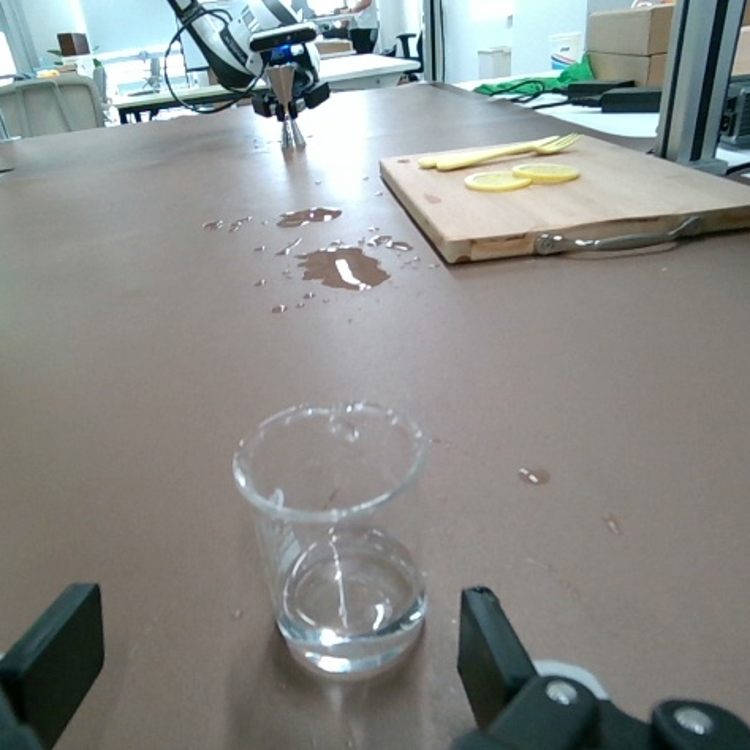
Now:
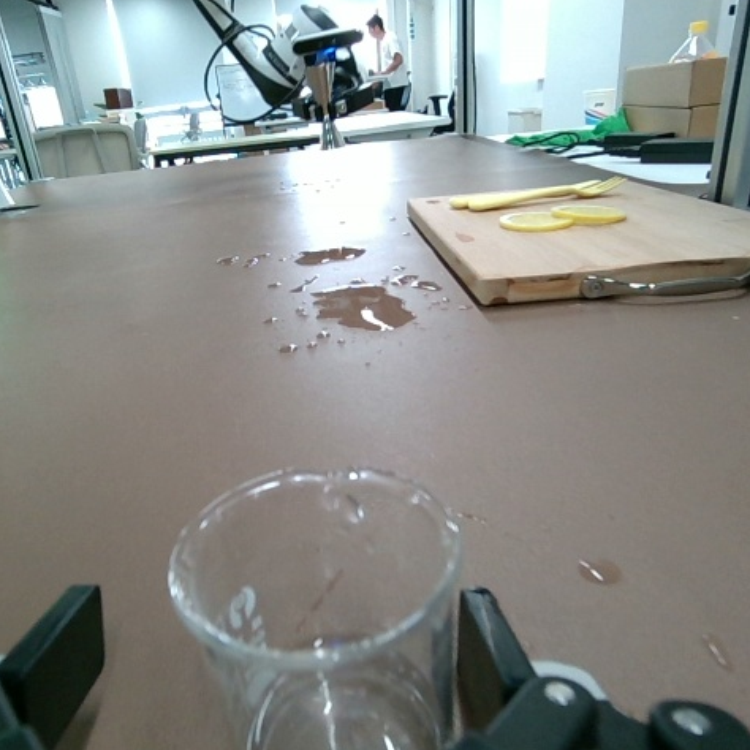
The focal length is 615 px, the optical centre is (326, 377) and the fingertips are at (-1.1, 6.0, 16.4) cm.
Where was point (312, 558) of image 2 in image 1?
[323, 471]
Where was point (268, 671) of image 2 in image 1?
[294, 548]
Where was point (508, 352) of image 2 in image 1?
[470, 305]
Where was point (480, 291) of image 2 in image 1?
[446, 251]
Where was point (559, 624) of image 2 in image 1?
[501, 513]
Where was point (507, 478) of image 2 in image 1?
[467, 410]
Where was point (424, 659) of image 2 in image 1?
[405, 539]
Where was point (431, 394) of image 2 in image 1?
[405, 344]
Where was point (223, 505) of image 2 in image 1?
[262, 430]
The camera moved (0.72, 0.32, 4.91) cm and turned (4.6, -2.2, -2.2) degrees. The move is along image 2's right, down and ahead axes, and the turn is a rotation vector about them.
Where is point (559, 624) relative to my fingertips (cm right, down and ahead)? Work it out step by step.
Same point in image 1: (501, 513)
Lens distortion: small
With the camera's turn undone = (501, 513) rotated by (-4.6, 2.2, 2.2) degrees = (524, 575)
Disparity in y = 575 - 624 = -49 px
Pixels from centre = 575 - 377 = 198 px
Depth = (focal length · move down - pixels from centre · move ahead) / disparity = (615 · 0.32 - 198 · 4.91) / (-49) = (196.8 - 972.18) / (-49) = -775.38 / (-49) = 15.8 cm
Right of the camera = (x - centre x) · depth / focal length = (559 - 326) · 15.8 / 615 = 6.0 cm
Down from the camera = (y - centre y) · depth / focal length = (624 - 377) · 15.8 / 615 = 6.3 cm
From the fingertips = (right, down, depth) - fingertips = (6.0, 6.3, 15.8) - (-1.1, 6.0, 16.4) = (7.1, 0.3, -0.6) cm
Between the fingers? no
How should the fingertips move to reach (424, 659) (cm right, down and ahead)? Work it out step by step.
Same point in image 1: (405, 539)
Lens distortion: small
With the camera's turn undone = (405, 539) rotated by (-4.6, 2.2, 2.2) degrees = (424, 598)
Disparity in y = 598 - 659 = -61 px
Pixels from centre = 598 - 377 = 221 px
Depth = (focal length · move down - pixels from centre · move ahead) / disparity = (615 · 0.32 - 221 · 4.91) / (-61) = (196.8 - 1085.11) / (-61) = -888.31 / (-61) = 14.6 cm
Right of the camera = (x - centre x) · depth / focal length = (424 - 326) · 14.6 / 615 = 2.3 cm
Down from the camera = (y - centre y) · depth / focal length = (659 - 377) · 14.6 / 615 = 6.7 cm
From the fingertips = (right, down, depth) - fingertips = (2.3, 6.7, 14.6) - (-1.1, 6.0, 16.4) = (3.4, 0.7, -1.8) cm
Between the fingers? maybe
